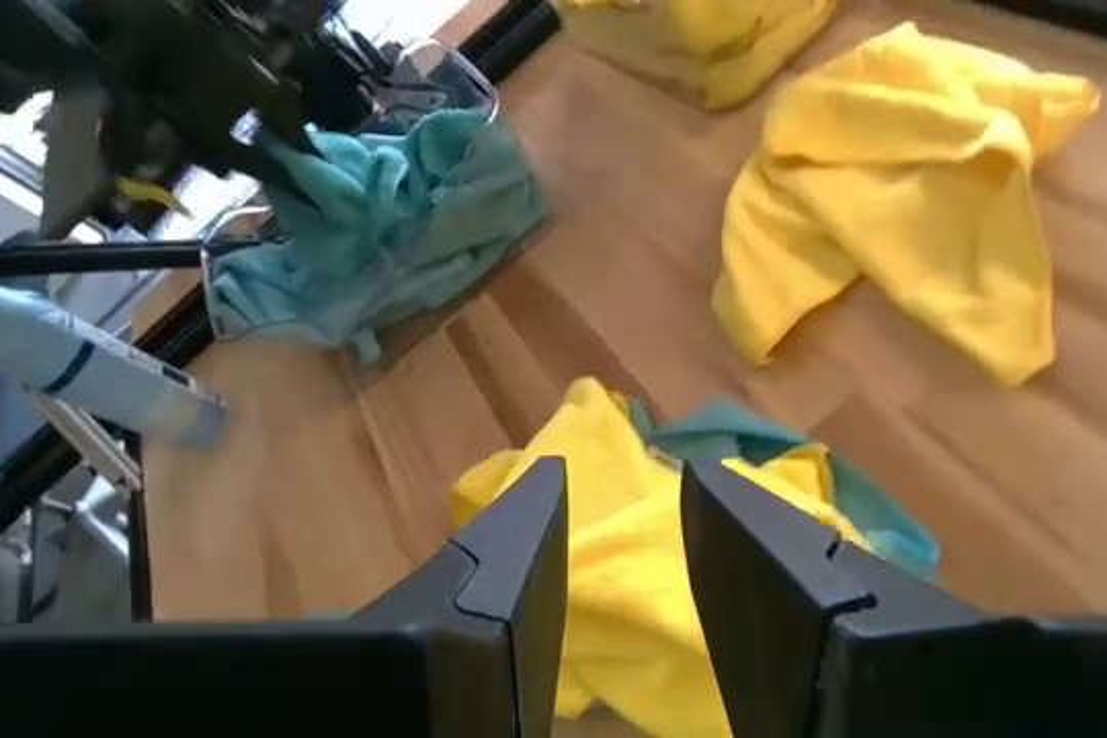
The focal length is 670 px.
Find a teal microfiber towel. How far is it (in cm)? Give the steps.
Position in the image: (427, 195)
Opposite edges: (210, 269), (545, 212)
Apparent size = sqrt((545 - 210)**2 + (269 - 212)**2) = 340 px
True size ~ 25.1 cm
Depth = focal length * true size / apparent size = 670 * 25.1 / 340 = 49.5 cm
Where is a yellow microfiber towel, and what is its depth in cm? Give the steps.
Position in the image: (882, 185)
Opposite edges: (740, 175), (1039, 228)
Apparent size = sqrt((1039 - 740)**2 + (228 - 175)**2) = 304 px
True size ~ 16.2 cm
Depth = focal length * true size / apparent size = 670 * 16.2 / 304 = 35.7 cm
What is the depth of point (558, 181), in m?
0.530
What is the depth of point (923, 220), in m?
0.348
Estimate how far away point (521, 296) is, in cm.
48.8
